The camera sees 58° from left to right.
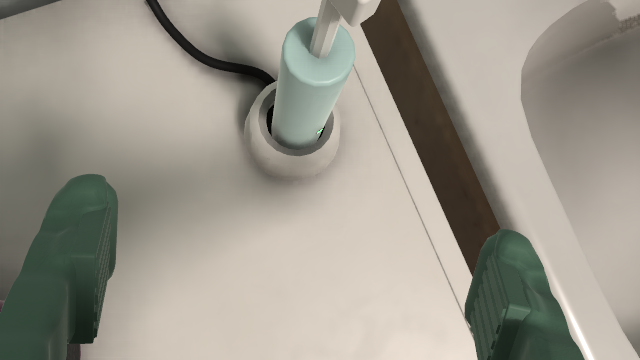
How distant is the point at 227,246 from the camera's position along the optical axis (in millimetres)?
342

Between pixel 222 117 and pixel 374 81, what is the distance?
99 mm

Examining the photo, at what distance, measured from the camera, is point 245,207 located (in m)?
0.347

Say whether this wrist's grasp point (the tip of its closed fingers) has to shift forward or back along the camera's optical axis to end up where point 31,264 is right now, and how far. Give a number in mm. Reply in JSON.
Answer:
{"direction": "back", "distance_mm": 48}

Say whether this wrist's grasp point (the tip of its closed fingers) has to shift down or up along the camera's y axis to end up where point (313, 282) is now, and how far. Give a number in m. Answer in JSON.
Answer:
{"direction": "down", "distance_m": 0.040}

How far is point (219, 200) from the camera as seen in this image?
0.346 m

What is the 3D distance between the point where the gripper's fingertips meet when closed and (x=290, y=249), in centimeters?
17.2

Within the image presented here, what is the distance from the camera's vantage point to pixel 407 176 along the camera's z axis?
0.362m

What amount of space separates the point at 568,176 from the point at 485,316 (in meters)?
0.382

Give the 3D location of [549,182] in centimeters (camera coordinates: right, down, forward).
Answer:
(14.1, 0.2, 35.3)

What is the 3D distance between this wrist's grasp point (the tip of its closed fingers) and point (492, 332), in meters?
0.060

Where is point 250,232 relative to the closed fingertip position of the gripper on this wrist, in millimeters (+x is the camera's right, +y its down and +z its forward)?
(-36, 10, 170)

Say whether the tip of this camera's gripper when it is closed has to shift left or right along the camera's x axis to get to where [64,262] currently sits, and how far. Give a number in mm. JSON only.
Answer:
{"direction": "left", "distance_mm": 51}

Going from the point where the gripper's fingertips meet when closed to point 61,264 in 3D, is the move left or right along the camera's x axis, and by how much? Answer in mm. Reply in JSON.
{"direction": "left", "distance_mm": 52}

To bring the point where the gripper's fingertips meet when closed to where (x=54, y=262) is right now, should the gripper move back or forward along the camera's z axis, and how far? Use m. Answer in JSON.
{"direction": "back", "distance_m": 0.047}

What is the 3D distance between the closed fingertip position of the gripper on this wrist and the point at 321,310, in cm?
17.6

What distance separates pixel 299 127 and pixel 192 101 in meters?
0.100

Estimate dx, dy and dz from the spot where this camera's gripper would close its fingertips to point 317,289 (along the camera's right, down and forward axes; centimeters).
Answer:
(0.5, 4.4, 16.9)

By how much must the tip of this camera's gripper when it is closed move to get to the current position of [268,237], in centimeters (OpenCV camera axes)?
(-2.5, 1.3, 17.0)

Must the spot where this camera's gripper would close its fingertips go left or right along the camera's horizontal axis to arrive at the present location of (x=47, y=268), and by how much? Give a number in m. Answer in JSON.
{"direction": "left", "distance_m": 0.054}
